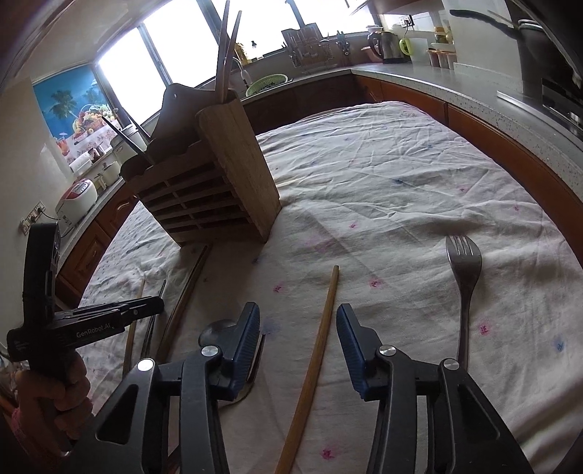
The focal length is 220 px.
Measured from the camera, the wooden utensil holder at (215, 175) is 170 mm away.
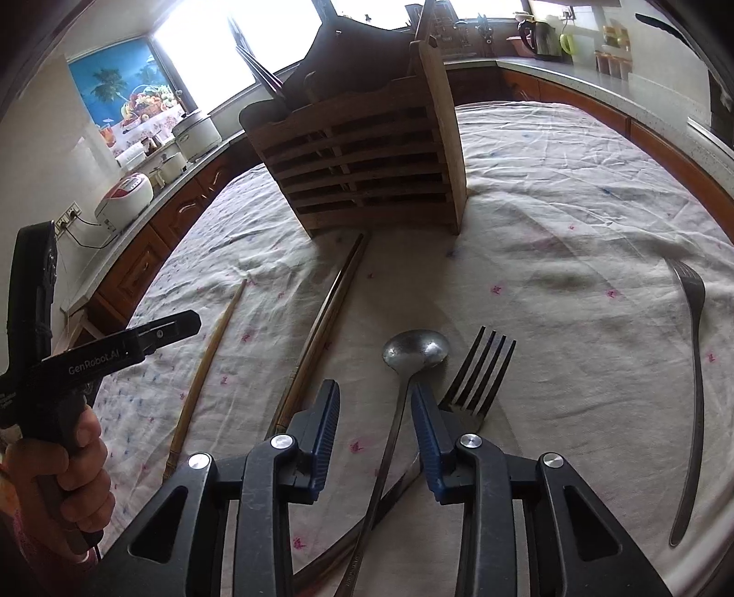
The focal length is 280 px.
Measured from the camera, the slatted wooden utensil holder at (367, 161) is 173 mm away.
